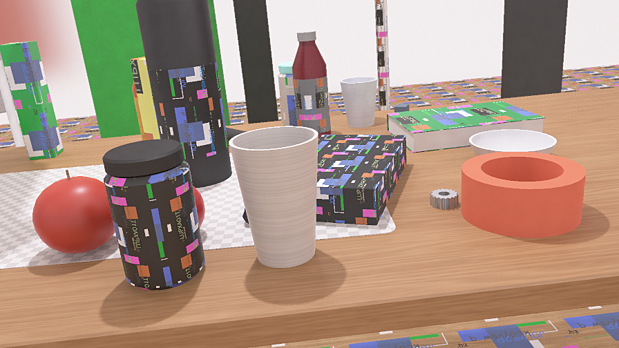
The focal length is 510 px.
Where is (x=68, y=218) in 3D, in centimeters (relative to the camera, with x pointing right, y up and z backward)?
(-22.5, -4.2, -47.9)

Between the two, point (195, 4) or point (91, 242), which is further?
point (195, 4)

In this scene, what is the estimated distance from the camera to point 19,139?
1759 mm

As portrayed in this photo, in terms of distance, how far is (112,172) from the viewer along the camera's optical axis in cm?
40.7

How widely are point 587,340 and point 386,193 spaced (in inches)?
44.68

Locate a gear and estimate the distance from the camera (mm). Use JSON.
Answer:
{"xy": [444, 199], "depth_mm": 544}

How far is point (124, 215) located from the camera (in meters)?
0.413

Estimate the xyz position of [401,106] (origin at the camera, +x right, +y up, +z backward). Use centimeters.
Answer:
(17.0, 12.5, -95.8)

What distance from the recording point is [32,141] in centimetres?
87.4

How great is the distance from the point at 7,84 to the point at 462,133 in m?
1.576

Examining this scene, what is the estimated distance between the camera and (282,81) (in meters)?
0.907

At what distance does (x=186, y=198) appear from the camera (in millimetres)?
429

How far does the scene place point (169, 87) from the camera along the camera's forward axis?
63.3 cm

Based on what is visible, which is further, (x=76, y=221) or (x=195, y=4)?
(x=195, y=4)

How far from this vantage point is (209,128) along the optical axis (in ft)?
2.170

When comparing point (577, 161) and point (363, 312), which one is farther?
point (577, 161)

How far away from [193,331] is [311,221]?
13.5 cm

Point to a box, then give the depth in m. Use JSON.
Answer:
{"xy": [32, 99], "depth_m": 0.853}

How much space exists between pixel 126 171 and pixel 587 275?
1.218 feet
